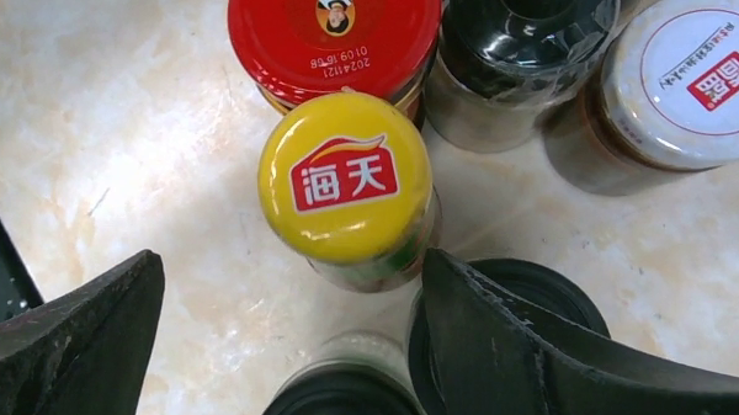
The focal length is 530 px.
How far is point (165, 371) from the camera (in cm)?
29.2
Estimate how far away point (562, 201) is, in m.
0.269
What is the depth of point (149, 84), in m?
0.318
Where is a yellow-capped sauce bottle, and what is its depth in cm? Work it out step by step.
Pixel: (347, 200)
Opposite edges: (265, 215), (431, 174)
Size in the image = √((431 - 265)² + (215 - 174)²) = 171 px
Real size ≈ 3.2 cm
Distance from the camera = focal length · real size / size in the image = 530 · 3.2 / 171 = 9.9 cm
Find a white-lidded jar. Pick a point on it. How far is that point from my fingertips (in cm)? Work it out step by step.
Where the fingertips would meet: pixel (292, 262), depth ≈ 14.9 cm
White-lidded jar: pixel (696, 99), depth ≈ 17.5 cm
Ahead = object depth - fingertip depth = 17.5 - 14.9 = 2.6 cm
Right of the fingertips ≈ 13.4 cm
Down from the fingertips ≈ -5.0 cm
Straight-line distance = √(ahead² + right² + down²) = √(2.6² + 13.4² + (-5.0)²) = 14.5 cm
